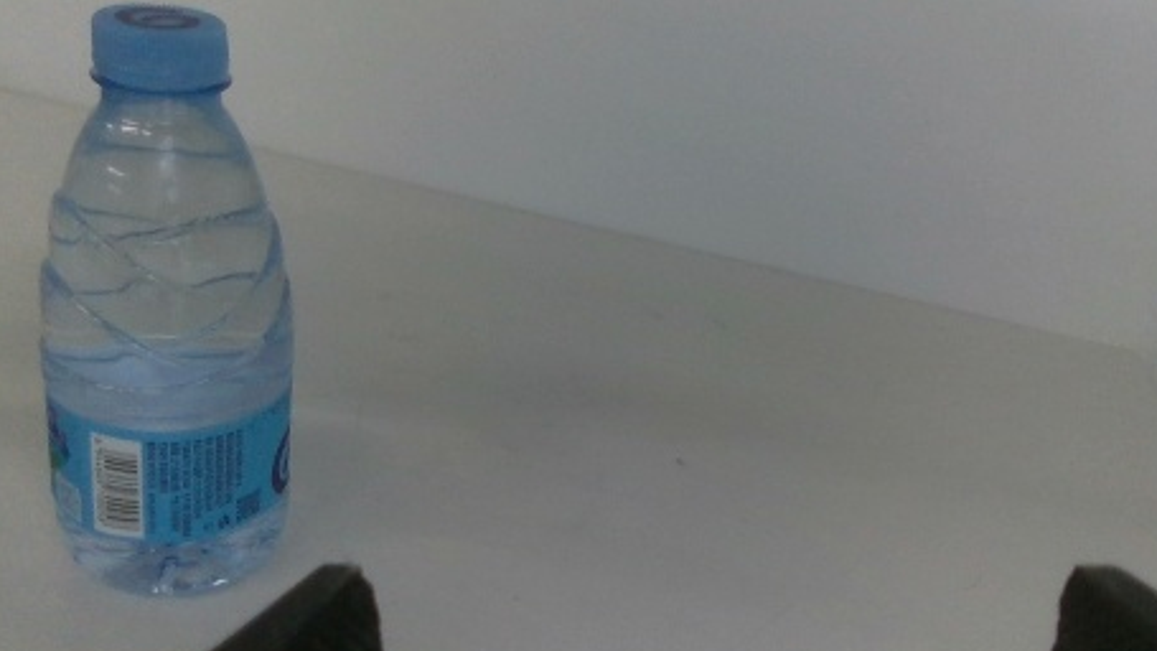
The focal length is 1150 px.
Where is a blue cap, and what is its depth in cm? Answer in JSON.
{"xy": [158, 41], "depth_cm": 28.3}
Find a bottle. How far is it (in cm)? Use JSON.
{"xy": [164, 268], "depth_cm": 30.2}
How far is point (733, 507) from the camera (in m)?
0.441
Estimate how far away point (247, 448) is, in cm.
33.2
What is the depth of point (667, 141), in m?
0.635
